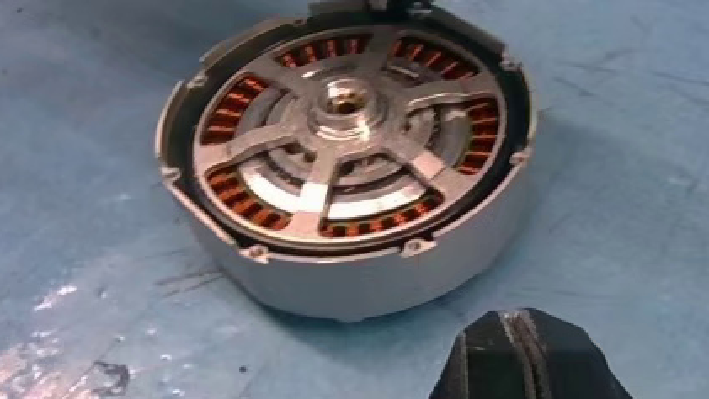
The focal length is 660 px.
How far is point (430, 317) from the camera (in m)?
0.172
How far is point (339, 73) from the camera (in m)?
0.183
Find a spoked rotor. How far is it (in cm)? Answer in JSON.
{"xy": [344, 138], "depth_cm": 16.9}
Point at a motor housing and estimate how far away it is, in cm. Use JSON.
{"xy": [341, 283], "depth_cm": 14.9}
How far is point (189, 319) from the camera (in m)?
0.174
